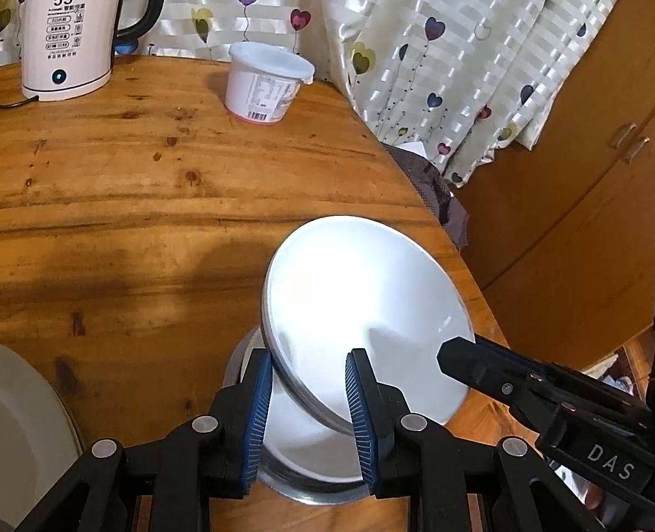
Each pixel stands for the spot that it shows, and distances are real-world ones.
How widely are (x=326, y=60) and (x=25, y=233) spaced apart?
62.6 centimetres

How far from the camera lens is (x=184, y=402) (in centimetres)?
19.1

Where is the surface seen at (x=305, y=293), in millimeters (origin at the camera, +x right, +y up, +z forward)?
(-10, -13, 158)

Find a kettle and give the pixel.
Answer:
(68, 15)

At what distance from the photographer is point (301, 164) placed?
40.1 centimetres

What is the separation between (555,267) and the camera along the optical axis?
0.828m

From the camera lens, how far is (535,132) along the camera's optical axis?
2.669 ft

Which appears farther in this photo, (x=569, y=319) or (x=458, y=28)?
(x=569, y=319)

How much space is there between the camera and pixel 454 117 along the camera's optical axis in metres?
0.869

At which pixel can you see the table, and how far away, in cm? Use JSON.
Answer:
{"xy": [117, 213], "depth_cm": 25.0}

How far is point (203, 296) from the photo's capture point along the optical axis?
9.57 inches

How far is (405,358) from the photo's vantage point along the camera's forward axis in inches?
6.87

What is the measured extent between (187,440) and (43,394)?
0.135 meters

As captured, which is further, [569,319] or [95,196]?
[569,319]

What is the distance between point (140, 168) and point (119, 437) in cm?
25.1

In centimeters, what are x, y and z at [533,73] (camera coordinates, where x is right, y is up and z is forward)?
(56.9, 52.2, 67.9)

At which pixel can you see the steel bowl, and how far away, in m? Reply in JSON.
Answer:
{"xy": [315, 487], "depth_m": 0.162}

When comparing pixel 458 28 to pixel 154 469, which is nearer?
pixel 154 469

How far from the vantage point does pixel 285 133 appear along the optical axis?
17.04 inches

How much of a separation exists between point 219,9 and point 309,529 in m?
0.734
